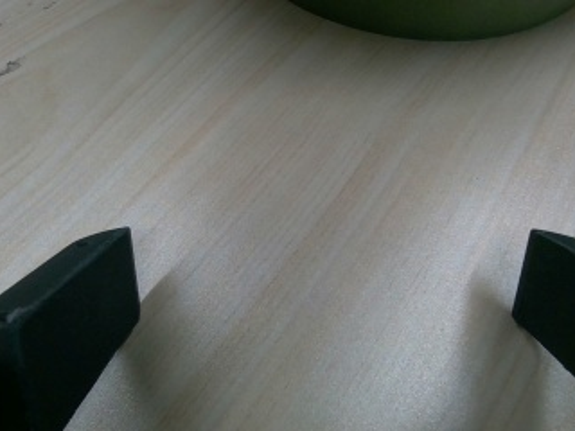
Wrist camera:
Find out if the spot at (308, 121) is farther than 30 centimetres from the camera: Nope
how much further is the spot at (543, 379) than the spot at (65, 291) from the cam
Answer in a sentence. From the viewpoint, the spot at (543, 379) is farther than the spot at (65, 291) by approximately 3.0 centimetres.
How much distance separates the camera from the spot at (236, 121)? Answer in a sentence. The spot at (236, 121) is at a depth of 12.6 centimetres.
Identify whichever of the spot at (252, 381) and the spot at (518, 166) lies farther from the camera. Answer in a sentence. For the spot at (252, 381) versus the spot at (518, 166), the deeper object is the spot at (518, 166).
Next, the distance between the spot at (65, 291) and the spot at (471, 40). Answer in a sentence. The direct distance between the spot at (65, 291) and the spot at (471, 40) works out to 15.1 centimetres.
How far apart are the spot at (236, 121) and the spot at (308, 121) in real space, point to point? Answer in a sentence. The Euclidean distance from the spot at (236, 121) to the spot at (308, 121) measures 2.3 centimetres.
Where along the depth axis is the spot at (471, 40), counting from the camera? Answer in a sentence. The distance between the camera and the spot at (471, 40) comes out to 14.2 centimetres.
